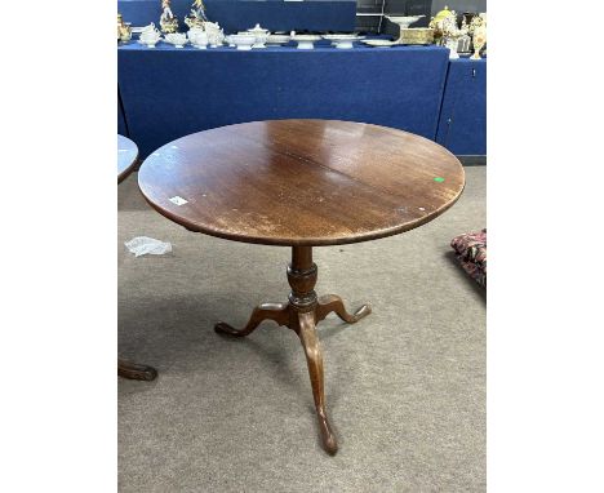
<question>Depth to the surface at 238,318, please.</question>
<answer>approximately 2.14 metres</answer>
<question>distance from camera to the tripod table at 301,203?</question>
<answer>approximately 1.58 metres</answer>
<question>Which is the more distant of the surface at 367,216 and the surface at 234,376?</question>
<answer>the surface at 234,376</answer>
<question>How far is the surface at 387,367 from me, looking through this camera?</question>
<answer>approximately 1.96 metres</answer>
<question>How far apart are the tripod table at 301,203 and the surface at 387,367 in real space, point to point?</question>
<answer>approximately 0.67 metres</answer>
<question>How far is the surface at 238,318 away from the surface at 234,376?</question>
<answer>approximately 0.26 metres</answer>
